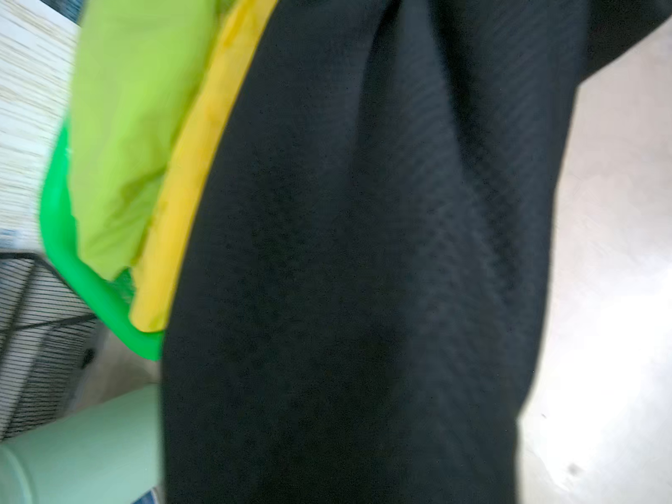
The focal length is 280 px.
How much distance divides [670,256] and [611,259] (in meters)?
0.04

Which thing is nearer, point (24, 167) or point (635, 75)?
point (635, 75)

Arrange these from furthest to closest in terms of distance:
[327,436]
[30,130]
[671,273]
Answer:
[30,130], [671,273], [327,436]

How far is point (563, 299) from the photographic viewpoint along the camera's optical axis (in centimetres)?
21.6

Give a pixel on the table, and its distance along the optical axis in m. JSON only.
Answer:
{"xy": [654, 306], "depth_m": 0.195}

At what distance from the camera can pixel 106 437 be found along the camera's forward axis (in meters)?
0.28

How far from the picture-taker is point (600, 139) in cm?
21.1

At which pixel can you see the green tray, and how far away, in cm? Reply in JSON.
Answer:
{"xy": [100, 306], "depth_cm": 26.6}

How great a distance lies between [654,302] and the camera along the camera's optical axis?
0.641 feet

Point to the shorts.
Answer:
(348, 262)

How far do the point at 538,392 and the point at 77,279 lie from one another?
423 mm

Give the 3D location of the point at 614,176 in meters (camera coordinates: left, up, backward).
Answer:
(-0.218, 0.055, -0.207)

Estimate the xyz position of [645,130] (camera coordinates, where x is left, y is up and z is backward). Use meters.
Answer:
(-0.237, 0.087, -0.201)

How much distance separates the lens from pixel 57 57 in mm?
278

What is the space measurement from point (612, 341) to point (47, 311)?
1.899 feet

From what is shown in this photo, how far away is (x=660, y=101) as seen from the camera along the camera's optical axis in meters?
0.20

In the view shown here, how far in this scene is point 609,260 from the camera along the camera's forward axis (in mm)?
206

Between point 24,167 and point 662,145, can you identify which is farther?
point 24,167

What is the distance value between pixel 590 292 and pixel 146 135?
353mm

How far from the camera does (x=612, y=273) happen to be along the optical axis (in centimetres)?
20.5
